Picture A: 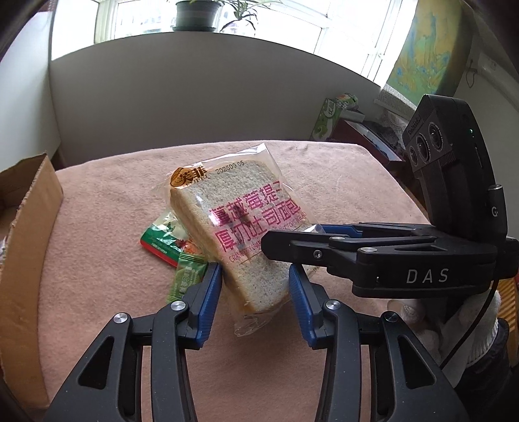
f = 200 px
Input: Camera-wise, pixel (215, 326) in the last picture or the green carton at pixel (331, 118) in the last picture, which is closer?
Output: pixel (215, 326) in the last picture
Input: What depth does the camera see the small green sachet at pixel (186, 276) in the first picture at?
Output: 14.5cm
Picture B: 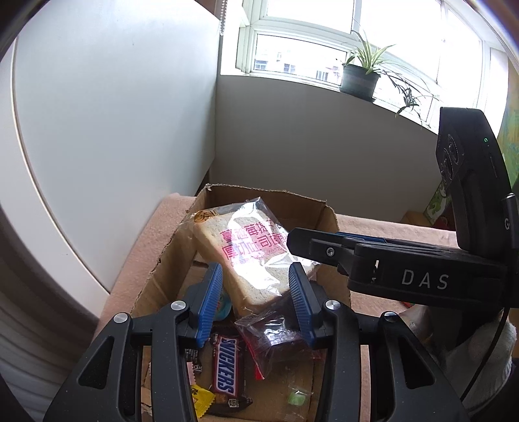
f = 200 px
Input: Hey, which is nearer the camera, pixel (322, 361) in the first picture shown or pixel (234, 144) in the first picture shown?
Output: pixel (322, 361) in the first picture shown
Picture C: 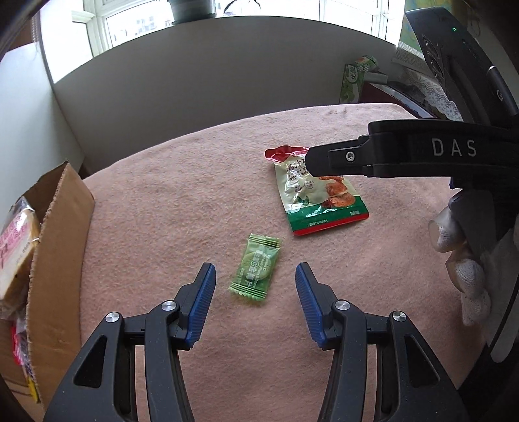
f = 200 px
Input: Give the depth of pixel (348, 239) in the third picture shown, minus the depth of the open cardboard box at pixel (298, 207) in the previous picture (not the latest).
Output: -10.9cm
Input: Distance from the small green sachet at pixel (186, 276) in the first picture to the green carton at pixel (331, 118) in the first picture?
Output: 88.3cm
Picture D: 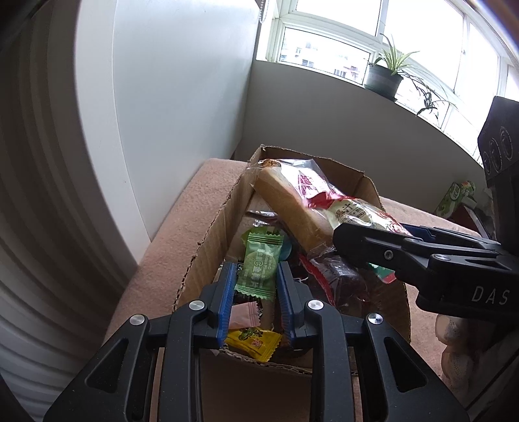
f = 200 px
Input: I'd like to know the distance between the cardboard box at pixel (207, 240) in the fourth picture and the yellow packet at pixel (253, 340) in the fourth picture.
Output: 8.1cm
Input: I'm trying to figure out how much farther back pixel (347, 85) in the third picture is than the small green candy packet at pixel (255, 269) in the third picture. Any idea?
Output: 55.2cm
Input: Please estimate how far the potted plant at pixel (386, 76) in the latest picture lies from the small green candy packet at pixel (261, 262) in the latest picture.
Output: 78.6cm
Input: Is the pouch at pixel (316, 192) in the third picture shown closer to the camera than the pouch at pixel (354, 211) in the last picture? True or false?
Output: false
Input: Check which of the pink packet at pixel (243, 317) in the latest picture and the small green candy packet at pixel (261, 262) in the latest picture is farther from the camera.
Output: the pink packet
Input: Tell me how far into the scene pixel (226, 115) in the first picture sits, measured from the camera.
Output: 67.1cm
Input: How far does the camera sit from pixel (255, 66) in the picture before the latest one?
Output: 54.4cm
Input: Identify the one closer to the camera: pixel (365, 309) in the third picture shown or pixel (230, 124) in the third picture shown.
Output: pixel (365, 309) in the third picture shown
